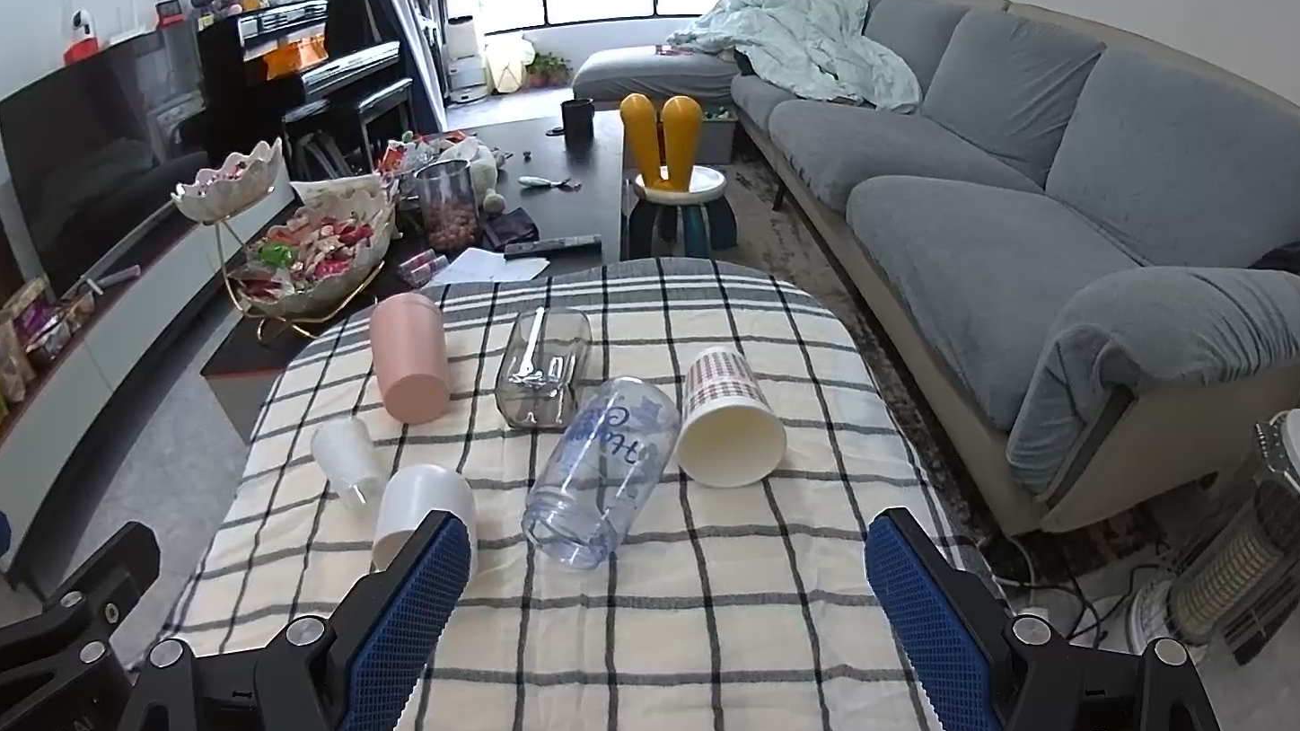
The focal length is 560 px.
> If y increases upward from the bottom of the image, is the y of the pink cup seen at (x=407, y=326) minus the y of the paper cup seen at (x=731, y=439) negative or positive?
positive
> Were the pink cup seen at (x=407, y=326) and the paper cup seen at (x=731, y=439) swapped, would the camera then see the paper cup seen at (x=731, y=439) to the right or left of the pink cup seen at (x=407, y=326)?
left
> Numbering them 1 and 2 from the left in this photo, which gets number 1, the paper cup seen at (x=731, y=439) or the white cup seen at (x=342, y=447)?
the white cup
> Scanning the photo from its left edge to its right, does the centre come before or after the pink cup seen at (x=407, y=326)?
after
